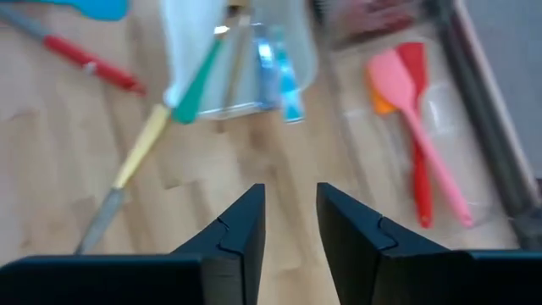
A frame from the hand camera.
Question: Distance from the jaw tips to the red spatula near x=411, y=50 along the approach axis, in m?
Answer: About 0.241 m.

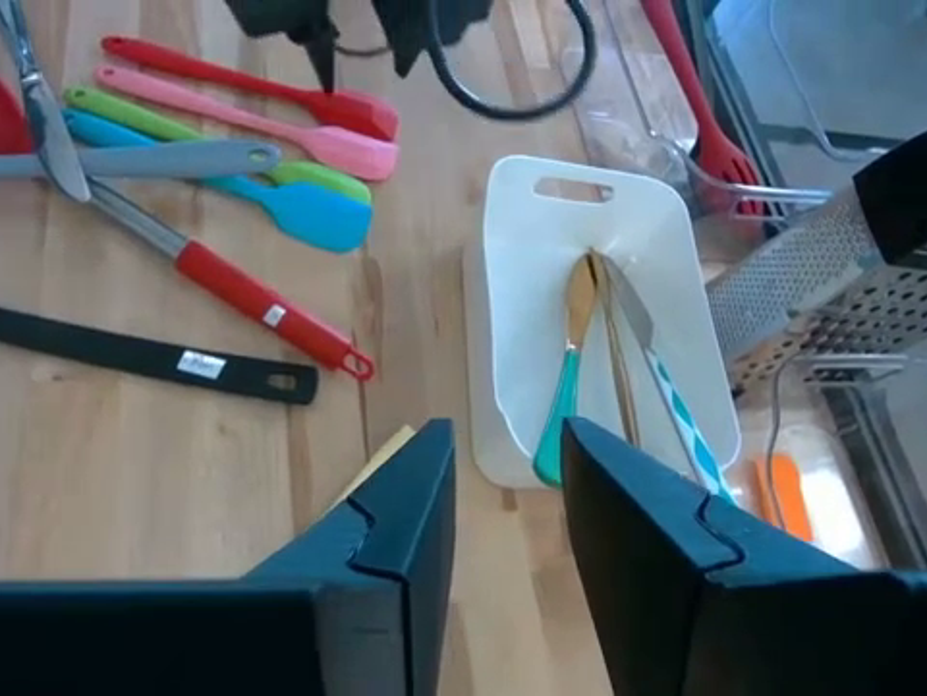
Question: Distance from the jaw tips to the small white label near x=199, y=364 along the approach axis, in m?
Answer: About 0.230 m.

